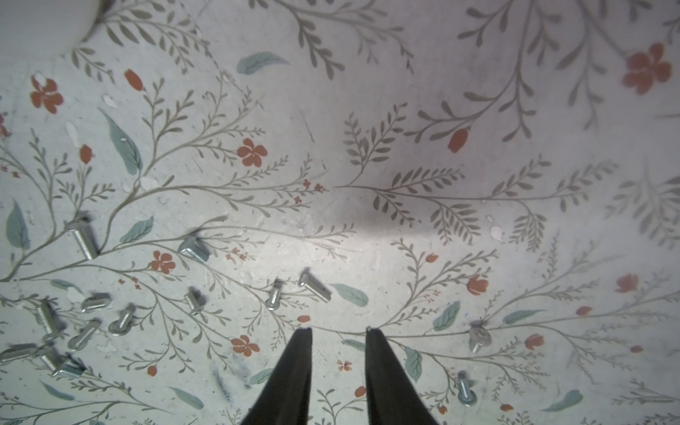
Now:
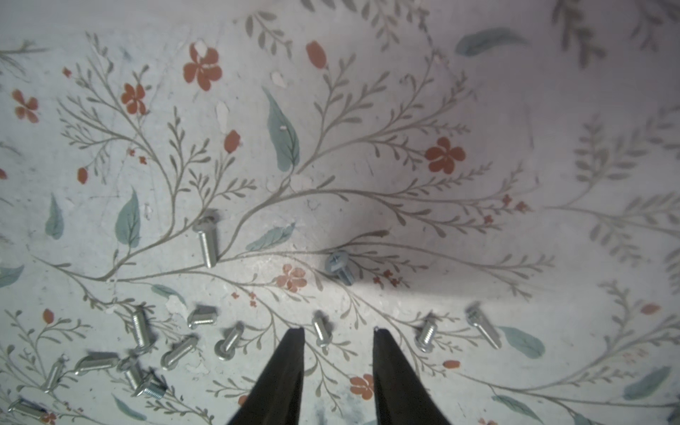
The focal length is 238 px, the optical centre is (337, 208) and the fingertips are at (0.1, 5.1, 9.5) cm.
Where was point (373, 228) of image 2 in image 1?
[214, 215]
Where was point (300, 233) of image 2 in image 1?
[159, 224]
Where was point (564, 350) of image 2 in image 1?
[381, 297]
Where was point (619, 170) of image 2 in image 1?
[379, 154]
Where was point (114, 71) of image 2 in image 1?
out of view
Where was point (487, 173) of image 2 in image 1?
[287, 164]
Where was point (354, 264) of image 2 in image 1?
[208, 245]
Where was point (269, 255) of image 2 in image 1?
[140, 245]
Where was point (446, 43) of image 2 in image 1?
[228, 66]
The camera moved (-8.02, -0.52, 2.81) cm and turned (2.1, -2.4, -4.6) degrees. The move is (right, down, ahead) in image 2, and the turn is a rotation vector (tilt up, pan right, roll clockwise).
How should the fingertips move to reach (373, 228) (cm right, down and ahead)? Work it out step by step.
Same point in image 1: (214, 215)
Lens distortion: small
Corrected for the turn = (214, 215) rotated by (-2.1, 2.4, 4.6) degrees = (226, 214)
Parallax in x = 226 − 373 = -147 px
Pixels from centre = 226 − 337 = -111 px
Depth = (focal length × move right − pixels from centre × move ahead) / parallax = (238 × (-8.02) − (-111) × 2.81) / (-147) = (-1908.76 − (-311.91)) / (-147) = -1596.85 / (-147) = 10.9 cm
Right of the camera = (x − centre x) × depth / focal length = (373 − 337) × 10.9 / 238 = 1.6 cm
Down from the camera = (y − centre y) × depth / focal length = (228 − 208) × 10.9 / 238 = 0.9 cm
From the fingertips = (right, down, depth) − fingertips = (1.6, 0.9, 10.9) − (0.1, 5.1, 9.5) = (1.5, -4.2, 1.4) cm
Between the fingers? no
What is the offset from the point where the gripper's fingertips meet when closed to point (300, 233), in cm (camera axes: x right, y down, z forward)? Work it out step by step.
Same point in image 1: (159, 224)
Lens distortion: small
Corrected for the turn = (159, 224) rotated by (-2.1, 2.4, 4.6) degrees = (173, 219)
Parallax in x = 173 − 300 = -127 px
Pixels from centre = 173 − 337 = -164 px
Depth = (focal length × move right − pixels from centre × move ahead) / parallax = (238 × (-8.02) − (-164) × 2.81) / (-127) = (-1908.76 − (-460.84)) / (-127) = -1447.92 / (-127) = 11.4 cm
Right of the camera = (x − centre x) × depth / focal length = (300 − 337) × 11.4 / 238 = -1.8 cm
Down from the camera = (y − centre y) × depth / focal length = (233 − 208) × 11.4 / 238 = 1.2 cm
From the fingertips = (right, down, depth) − fingertips = (-1.8, 1.2, 11.4) − (0.1, 5.1, 9.5) = (-1.9, -3.9, 1.9) cm
Between the fingers? no
